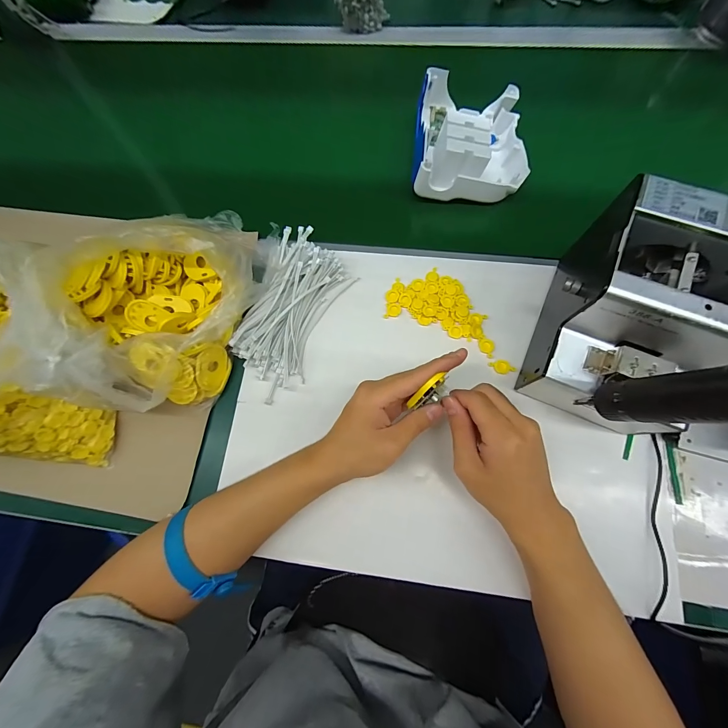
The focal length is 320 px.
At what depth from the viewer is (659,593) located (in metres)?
0.310

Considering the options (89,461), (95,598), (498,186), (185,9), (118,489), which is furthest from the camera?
(185,9)

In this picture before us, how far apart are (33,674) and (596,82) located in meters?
1.137

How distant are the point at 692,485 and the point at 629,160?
682 mm

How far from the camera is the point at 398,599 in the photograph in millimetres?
412

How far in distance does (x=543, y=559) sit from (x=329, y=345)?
300 millimetres

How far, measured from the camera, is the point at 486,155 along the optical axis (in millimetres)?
405

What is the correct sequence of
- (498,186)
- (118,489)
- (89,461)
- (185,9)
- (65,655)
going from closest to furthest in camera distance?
(65,655) < (89,461) < (498,186) < (118,489) < (185,9)

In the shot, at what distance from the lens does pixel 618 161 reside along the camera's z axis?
27.38 inches

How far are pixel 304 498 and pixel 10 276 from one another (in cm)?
36.3

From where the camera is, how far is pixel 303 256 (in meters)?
0.407

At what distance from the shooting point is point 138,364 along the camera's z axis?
0.338 meters

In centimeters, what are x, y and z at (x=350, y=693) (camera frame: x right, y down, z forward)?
(-1.3, 32.5, 32.0)

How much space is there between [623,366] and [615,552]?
0.200 meters

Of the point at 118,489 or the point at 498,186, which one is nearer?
the point at 498,186

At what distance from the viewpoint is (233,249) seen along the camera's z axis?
1.230ft

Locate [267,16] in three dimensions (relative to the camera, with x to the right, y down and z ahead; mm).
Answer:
(-182, -658, 614)

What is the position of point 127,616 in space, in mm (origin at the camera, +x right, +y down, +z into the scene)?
(-197, 211, 271)

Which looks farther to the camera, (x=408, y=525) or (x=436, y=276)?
(x=436, y=276)

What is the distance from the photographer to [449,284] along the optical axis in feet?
1.359

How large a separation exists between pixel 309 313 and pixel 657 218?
0.348 metres

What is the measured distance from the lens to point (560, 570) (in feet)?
0.863

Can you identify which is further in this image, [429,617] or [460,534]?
[429,617]
